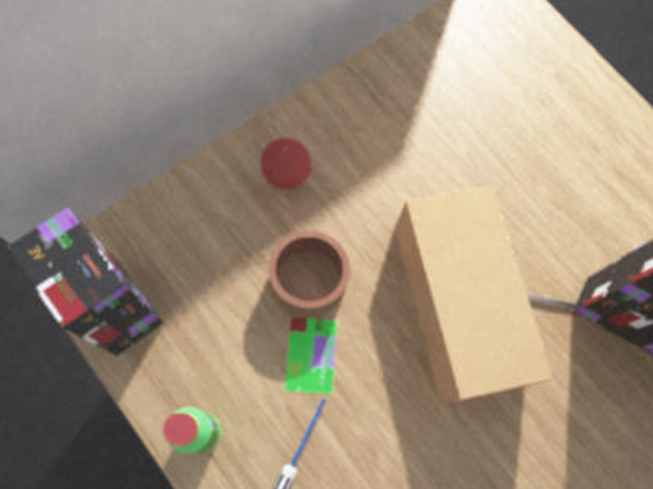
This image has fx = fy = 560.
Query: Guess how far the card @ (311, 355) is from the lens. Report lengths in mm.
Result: 645 millimetres
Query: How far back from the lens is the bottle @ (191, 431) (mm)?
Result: 495 millimetres
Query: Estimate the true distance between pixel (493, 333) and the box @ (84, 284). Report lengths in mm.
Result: 406 millimetres
